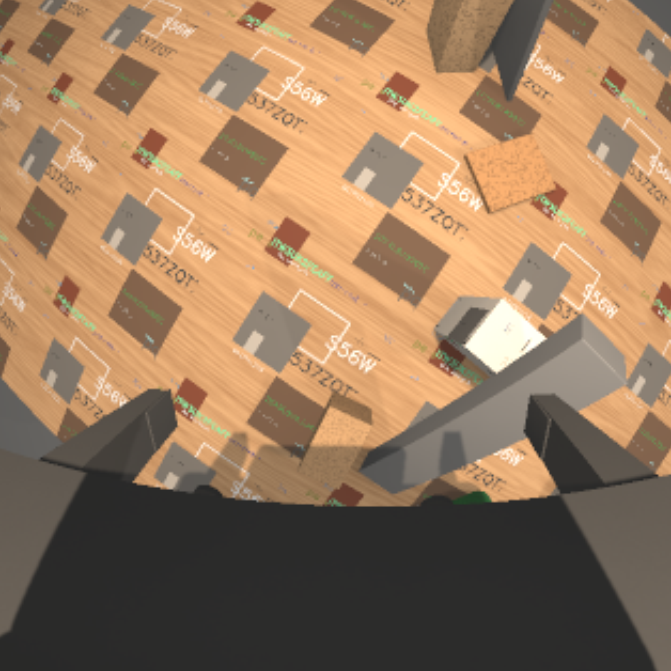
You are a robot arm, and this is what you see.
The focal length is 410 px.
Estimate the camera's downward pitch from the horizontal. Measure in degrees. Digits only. 83
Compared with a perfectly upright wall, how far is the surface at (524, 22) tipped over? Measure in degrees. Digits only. 11
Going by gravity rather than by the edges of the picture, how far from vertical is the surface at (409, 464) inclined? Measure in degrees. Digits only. 48
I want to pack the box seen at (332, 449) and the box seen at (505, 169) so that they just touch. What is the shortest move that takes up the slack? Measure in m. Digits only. 0.22
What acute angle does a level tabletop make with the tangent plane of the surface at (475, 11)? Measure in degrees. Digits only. 90
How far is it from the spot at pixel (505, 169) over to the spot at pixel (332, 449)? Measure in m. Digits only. 0.30
